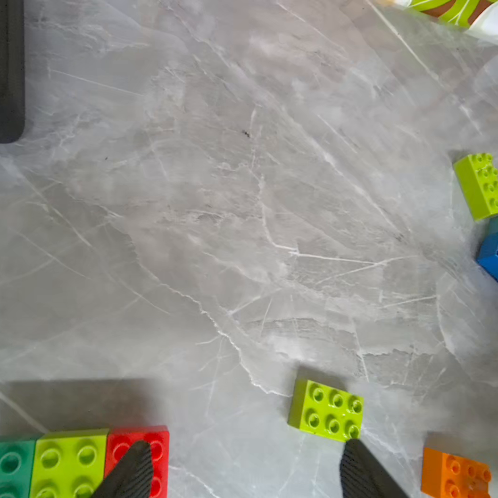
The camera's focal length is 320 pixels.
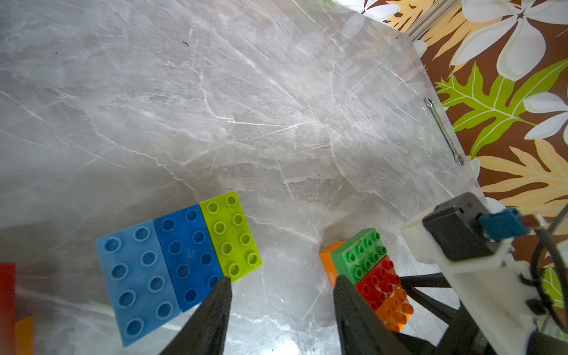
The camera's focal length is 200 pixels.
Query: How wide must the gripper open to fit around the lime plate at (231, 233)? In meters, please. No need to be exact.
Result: About 0.03 metres.
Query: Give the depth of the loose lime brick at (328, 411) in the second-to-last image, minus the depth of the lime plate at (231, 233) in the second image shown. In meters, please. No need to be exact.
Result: 0.06 metres.
